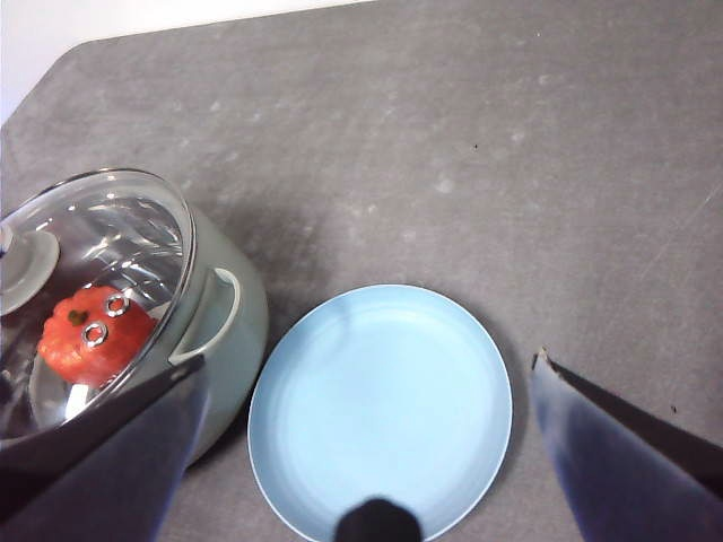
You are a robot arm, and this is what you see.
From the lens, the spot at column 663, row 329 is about 0.366 m away.
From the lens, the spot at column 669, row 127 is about 0.455 m away.
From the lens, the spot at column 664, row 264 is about 0.391 m away.
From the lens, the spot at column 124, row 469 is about 0.091 m away.
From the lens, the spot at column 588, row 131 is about 0.480 m away.
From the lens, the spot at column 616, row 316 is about 0.381 m away.
